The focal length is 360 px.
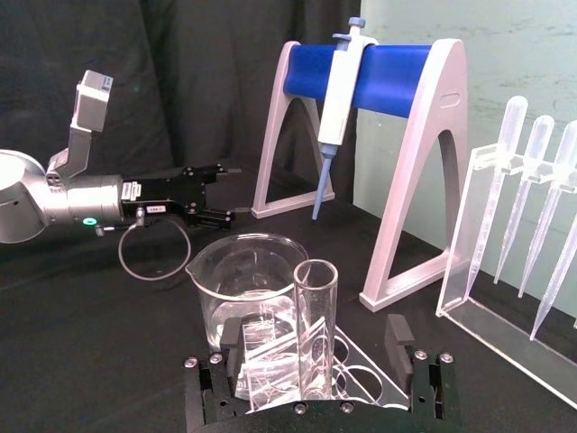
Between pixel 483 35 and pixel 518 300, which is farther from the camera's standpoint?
pixel 483 35

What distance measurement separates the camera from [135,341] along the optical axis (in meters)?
0.371

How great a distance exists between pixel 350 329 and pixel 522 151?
1.703 feet

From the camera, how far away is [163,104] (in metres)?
0.803

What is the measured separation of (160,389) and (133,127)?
622 millimetres

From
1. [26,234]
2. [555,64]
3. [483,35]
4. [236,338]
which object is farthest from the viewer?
[483,35]

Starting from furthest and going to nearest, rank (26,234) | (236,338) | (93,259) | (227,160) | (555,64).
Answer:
(227,160)
(555,64)
(93,259)
(26,234)
(236,338)

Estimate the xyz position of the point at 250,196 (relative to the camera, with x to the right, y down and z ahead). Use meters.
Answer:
(-0.075, -0.042, 0.710)

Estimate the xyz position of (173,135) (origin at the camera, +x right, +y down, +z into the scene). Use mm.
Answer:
(-273, -195, 846)

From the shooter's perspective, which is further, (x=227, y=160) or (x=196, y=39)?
(x=227, y=160)

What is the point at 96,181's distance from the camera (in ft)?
1.324

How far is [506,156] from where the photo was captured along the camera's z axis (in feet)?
0.966

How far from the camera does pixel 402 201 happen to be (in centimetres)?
35.8

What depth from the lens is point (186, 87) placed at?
0.812 metres

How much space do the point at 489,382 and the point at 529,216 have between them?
490mm

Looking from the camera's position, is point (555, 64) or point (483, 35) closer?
point (555, 64)

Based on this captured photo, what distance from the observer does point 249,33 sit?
813 mm

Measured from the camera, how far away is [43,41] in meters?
0.648

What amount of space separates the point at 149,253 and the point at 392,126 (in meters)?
0.668

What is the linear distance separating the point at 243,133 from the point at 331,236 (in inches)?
18.48

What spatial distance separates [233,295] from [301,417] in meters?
0.258

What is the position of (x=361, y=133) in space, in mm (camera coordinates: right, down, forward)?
(209, -237, 1001)

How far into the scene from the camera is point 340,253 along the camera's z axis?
0.522m
